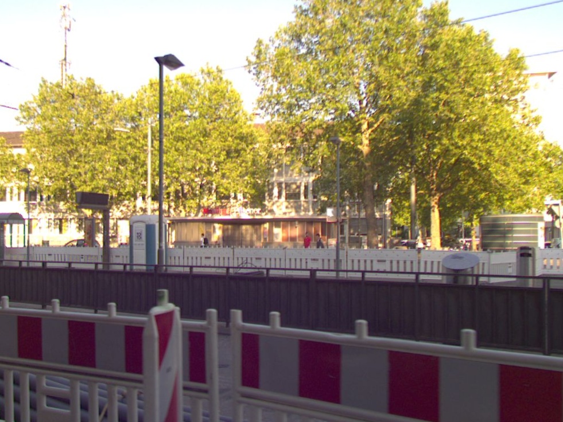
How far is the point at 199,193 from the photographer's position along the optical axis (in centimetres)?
5514

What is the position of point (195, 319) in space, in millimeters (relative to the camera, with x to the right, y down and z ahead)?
(-1389, 1717, 9152)

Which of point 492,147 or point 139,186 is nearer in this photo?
point 492,147

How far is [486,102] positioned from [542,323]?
111ft

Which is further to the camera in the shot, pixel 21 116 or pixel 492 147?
pixel 21 116

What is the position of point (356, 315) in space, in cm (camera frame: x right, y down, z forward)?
(98, 139, 802)

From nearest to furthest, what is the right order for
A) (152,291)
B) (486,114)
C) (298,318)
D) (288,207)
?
(298,318) < (152,291) < (486,114) < (288,207)

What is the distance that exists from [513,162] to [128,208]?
3810cm

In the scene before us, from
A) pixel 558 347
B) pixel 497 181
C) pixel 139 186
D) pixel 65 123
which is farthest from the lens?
pixel 139 186

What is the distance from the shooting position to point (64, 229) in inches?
2469

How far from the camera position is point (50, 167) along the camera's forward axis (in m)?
49.3

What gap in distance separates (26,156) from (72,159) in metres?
8.01

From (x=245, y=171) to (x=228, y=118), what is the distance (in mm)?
11434

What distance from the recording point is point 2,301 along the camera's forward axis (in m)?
11.1

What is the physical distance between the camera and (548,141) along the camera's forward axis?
45.0 meters

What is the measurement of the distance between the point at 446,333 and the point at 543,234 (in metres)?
31.4

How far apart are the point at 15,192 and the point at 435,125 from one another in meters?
37.6

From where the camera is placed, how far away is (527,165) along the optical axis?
41992mm

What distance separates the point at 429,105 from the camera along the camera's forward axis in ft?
108

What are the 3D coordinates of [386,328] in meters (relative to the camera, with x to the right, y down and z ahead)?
(1.35, 1.52, 7.87)

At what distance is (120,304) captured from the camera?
9827mm

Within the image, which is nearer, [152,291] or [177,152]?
[152,291]

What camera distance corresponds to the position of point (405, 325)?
25.5 ft
